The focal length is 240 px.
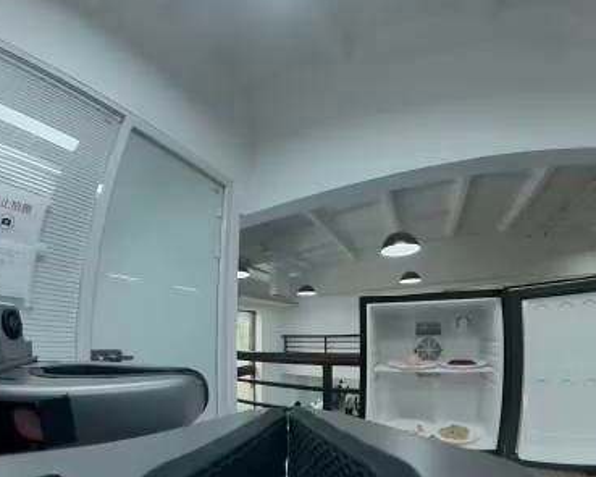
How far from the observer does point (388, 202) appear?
3.989 meters

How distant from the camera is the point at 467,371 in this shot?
535mm

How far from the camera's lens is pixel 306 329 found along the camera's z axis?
443.3cm

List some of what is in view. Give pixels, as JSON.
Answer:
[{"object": "fridge", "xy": [435, 377]}]

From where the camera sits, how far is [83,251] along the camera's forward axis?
961mm

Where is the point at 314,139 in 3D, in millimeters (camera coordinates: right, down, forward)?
(140, -852, 2100)

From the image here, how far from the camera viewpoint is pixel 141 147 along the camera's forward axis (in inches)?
55.06

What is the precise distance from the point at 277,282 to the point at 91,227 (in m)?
3.934

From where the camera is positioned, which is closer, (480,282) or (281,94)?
(281,94)

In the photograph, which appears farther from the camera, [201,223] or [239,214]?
[239,214]

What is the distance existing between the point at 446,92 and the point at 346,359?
6.949 ft

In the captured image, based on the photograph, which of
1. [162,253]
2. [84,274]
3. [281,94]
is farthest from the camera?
[281,94]

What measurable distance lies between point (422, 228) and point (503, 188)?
1692 mm

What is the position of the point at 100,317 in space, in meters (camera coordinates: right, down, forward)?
(-0.995, 0.354, 0.966)

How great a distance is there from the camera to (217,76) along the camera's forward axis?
7.272 ft

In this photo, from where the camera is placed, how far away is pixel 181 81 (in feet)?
5.863

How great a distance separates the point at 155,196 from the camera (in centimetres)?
143.8

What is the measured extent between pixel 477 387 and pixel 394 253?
8.637ft
